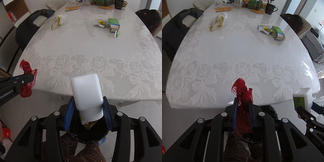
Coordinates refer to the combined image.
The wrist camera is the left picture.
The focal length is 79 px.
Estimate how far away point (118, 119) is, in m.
0.068
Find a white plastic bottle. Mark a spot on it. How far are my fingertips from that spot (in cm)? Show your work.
Where the fingertips would meet: at (89, 101), depth ≈ 12.9 cm
White plastic bottle: at (86, 90), depth ≈ 10.3 cm
Forward = object depth - fingertip depth = 10.3 - 12.9 = -2.6 cm
Right of the fingertips ≈ -0.5 cm
Down from the fingertips ≈ -2.2 cm
Distance = √(forward² + right² + down²) = √((-2.6)² + (-0.5)² + (-2.2)²) = 3.4 cm
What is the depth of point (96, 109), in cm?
10.3
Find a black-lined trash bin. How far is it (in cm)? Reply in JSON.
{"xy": [87, 134], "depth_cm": 44.4}
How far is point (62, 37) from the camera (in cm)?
33.1
